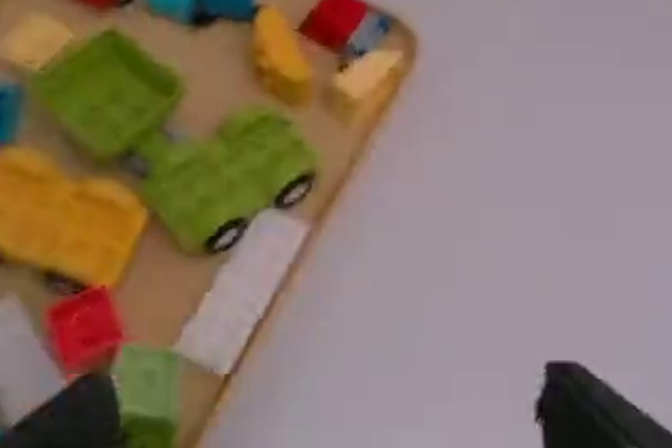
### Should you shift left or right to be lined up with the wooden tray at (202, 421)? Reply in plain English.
Left, that's it.

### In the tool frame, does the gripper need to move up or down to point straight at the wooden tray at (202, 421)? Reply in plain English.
In the gripper's own frame, pointing straight at the wooden tray at (202, 421) requires the gripper to move down.

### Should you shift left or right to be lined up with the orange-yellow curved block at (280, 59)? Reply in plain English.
Left, that's it.

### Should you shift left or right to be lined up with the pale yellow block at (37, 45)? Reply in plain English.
Left, that's it.

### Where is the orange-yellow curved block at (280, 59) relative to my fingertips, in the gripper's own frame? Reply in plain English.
It's 3.2 cm left, 5.5 cm down and 33.2 cm forward in the gripper's frame.

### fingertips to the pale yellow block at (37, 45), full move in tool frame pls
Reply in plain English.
The hand-frame displacement from the fingertips to the pale yellow block at (37, 45) is 18.2 cm left, 4.7 cm down and 33.4 cm forward.

